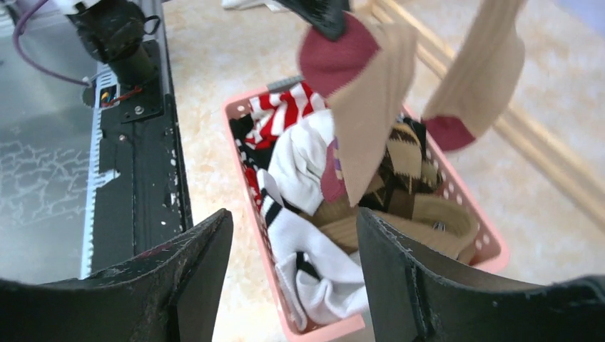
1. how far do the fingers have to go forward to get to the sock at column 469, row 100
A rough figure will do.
0.19 meters along the approach axis.
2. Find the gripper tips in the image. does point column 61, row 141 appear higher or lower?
Point column 61, row 141 is higher in the image.
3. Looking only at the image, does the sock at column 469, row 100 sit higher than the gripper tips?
Yes.
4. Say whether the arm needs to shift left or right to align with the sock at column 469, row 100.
Confirmed: right.
